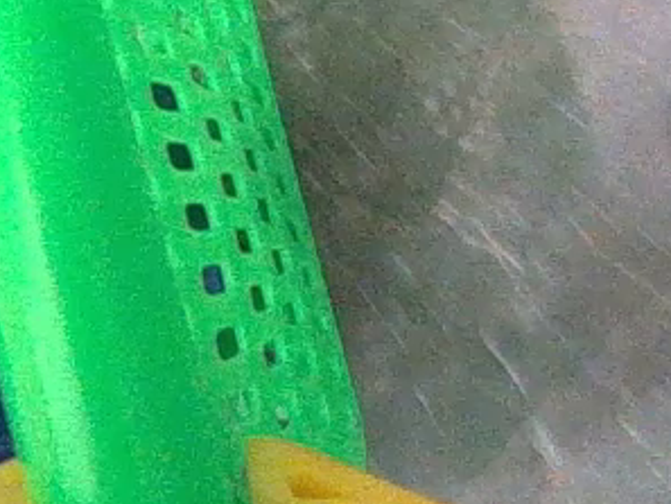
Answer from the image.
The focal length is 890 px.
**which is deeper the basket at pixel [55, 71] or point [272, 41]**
point [272, 41]

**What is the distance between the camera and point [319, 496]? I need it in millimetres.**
83 millimetres

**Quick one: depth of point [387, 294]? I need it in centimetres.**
18.2 centimetres

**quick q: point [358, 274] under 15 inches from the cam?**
yes

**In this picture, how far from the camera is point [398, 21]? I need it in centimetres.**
17.3 centimetres

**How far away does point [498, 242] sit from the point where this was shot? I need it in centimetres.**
17.2 centimetres

